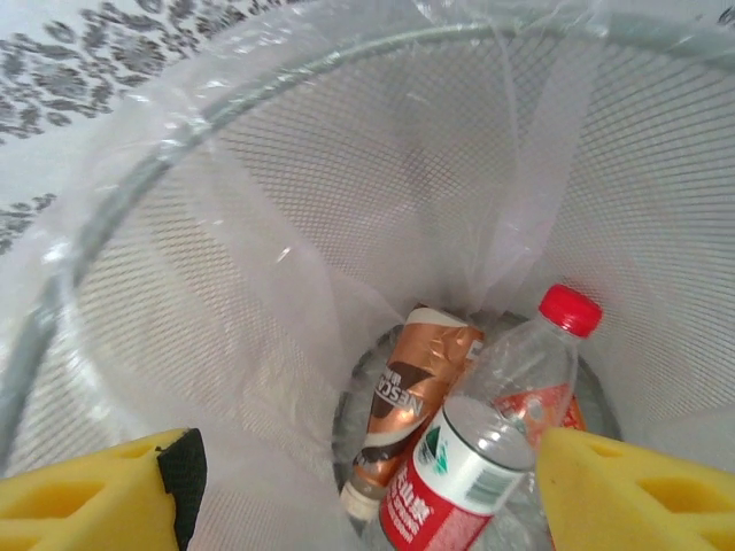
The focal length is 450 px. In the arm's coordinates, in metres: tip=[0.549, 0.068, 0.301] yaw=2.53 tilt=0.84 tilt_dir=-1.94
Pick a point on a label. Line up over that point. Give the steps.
Label: pixel (445, 494)
Spot straight below the gripper: (450, 450)
Error right in the image ≈ -0.005 m
Error up in the image ≈ -0.024 m
Image right, in the arm's axes = (cos(yaw), sin(yaw)) = (cos(2.53), sin(2.53)) = (-0.819, 0.574)
Image up, in the arm's axes = (-sin(yaw), cos(yaw)) = (-0.574, -0.819)
Move = error right · image right + error up · image up = -0.005 · (-0.819, 0.574) + (-0.024) · (-0.574, -0.819) = (0.018, 0.017) m
New position = tip + move = (0.549, 0.068) + (0.018, 0.017) = (0.567, 0.085) m
Distance to move = √(0.018² + 0.017²) = 0.025 m
Lined up before moving (within 0.02 m)? 0.025 ≥ 0.02, so no
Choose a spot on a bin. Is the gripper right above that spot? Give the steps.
Bin: pixel (312, 178)
Spot straight below the gripper: (450, 450)
Error right in the image ≈ -0.035 m
Error up in the image ≈ 0.102 m
Image right, in the arm's axes = (cos(yaw), sin(yaw)) = (cos(2.53), sin(2.53)) = (-0.819, 0.574)
Image up, in the arm's axes = (-sin(yaw), cos(yaw)) = (-0.574, -0.819)
Move = error right · image right + error up · image up = -0.035 · (-0.819, 0.574) + 0.102 · (-0.574, -0.819) = (-0.030, -0.104) m
New position = tip + move = (0.549, 0.068) + (-0.030, -0.104) = (0.519, -0.036) m
Distance to move = √((-0.030)² + (-0.104)²) = 0.108 m
Lined up (within 0.02 m)? 0.108 ≥ 0.02, so no
